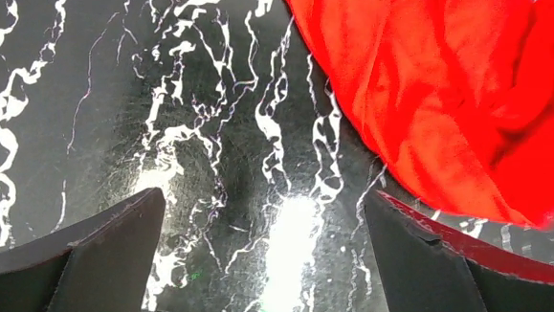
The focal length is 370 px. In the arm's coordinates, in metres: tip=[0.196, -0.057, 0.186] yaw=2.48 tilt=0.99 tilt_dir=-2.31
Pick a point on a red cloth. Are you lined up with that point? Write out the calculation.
Red cloth: pixel (441, 55)
Where the gripper would land if lowered vertically: (239, 198)
Error right in the picture ≈ 0.190 m
Error up in the picture ≈ 0.142 m
Picture right, in the arm's axes = (cos(yaw), sin(yaw)) = (cos(2.48), sin(2.48)) = (-0.789, 0.614)
Picture up, in the arm's axes = (-sin(yaw), cos(yaw)) = (-0.614, -0.789)
Move = error right * picture right + error up * picture up = 0.190 * (-0.789, 0.614) + 0.142 * (-0.614, -0.789) = (-0.237, 0.005) m
Target = tip + move = (0.196, -0.057) + (-0.237, 0.005) = (-0.041, -0.052) m
Length of the move = sqrt((-0.237)^2 + 0.005^2) = 0.237 m
Lined up (within 0.02 m)? 0.237 >= 0.02, so no
